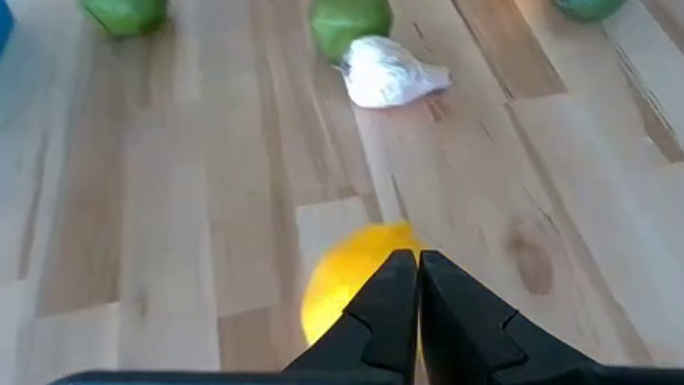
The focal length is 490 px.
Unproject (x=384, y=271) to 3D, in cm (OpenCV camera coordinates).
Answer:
(0.8, 1.5, 9.2)

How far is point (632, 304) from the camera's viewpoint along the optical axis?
0.714 feet

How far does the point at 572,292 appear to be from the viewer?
222mm

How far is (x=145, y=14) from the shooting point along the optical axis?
1.042ft

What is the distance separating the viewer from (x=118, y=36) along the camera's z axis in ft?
1.09

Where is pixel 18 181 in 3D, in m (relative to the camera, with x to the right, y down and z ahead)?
(-0.174, -0.006, 0.274)

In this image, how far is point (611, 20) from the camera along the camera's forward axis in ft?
1.04

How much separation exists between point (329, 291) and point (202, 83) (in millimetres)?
176

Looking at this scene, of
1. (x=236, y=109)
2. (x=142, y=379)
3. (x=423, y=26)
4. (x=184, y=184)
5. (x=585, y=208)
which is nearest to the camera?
(x=142, y=379)

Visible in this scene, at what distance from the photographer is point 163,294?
0.23 m

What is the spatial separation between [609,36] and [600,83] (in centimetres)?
4.6

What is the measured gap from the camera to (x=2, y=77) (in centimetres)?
31.7

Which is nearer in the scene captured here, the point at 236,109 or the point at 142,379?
the point at 142,379

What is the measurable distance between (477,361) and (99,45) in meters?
0.34

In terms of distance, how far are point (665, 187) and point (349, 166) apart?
17.1 centimetres

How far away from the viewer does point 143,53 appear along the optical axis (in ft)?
1.06

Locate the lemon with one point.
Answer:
[345, 284]

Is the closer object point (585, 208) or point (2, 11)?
point (585, 208)
